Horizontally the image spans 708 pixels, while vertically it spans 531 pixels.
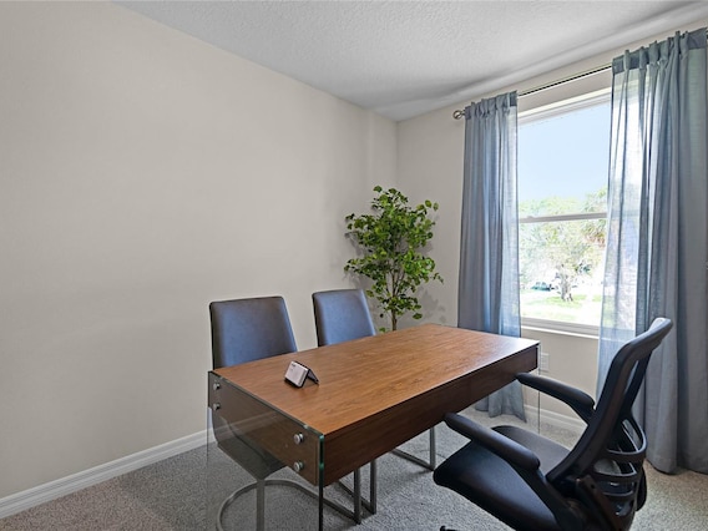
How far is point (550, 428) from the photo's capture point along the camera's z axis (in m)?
2.72

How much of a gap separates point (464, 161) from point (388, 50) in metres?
1.16

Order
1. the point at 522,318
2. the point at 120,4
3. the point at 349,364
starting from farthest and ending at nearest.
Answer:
the point at 522,318 > the point at 120,4 > the point at 349,364

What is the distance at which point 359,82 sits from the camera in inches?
118

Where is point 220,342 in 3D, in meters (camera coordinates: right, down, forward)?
(-0.63, 0.36, 1.77)

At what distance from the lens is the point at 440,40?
7.95 feet

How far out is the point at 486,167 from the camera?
120 inches

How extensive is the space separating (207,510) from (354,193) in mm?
2598

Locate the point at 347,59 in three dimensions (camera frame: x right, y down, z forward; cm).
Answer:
(-5, -144, 264)

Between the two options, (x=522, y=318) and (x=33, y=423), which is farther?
(x=522, y=318)

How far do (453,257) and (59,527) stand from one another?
3090mm

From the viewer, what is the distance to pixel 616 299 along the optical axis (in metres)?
2.36

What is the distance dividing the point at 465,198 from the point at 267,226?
166cm

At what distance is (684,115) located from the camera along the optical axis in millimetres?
2134

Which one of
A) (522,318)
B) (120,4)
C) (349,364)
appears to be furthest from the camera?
(522,318)

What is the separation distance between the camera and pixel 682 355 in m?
2.15

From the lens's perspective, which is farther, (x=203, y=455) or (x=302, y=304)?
(x=302, y=304)

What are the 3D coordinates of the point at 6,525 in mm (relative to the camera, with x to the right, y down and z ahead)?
(-1579, 1182, 1711)

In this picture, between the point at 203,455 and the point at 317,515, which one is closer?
the point at 317,515

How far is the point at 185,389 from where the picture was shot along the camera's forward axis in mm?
2391

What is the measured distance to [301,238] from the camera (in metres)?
3.04

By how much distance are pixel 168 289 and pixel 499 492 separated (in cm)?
202

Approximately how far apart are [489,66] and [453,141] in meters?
0.71
